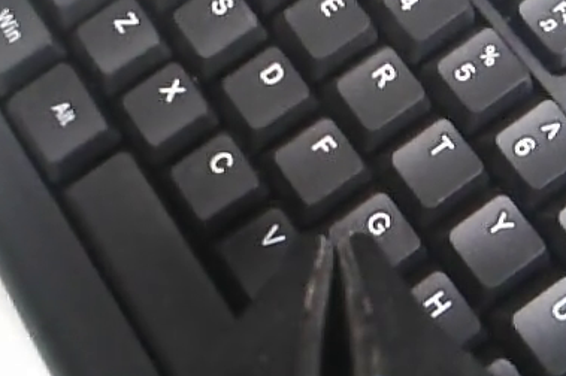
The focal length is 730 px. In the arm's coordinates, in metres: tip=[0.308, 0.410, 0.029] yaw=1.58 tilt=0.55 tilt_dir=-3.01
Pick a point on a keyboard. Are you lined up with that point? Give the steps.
Keyboard: at (211, 27)
Spot straight below the gripper: (338, 317)
Error right in the image ≈ -0.027 m
Error up in the image ≈ 0.059 m
Image right, in the arm's axes = (cos(yaw), sin(yaw)) = (cos(1.58), sin(1.58)) = (-0.009, 1.000)
Image up, in the arm's axes = (-sin(yaw), cos(yaw)) = (-1.000, -0.009)
Move = error right · image right + error up · image up = -0.027 · (-0.009, 1.000) + 0.059 · (-1.000, -0.009) = (-0.059, -0.028) m
Target = tip + move = (0.308, 0.410) + (-0.059, -0.028) = (0.249, 0.382) m
Length of the move = √((-0.059)² + (-0.028)²) = 0.065 m
Lined up (within 0.02 m)? 0.065 ≥ 0.02, so no
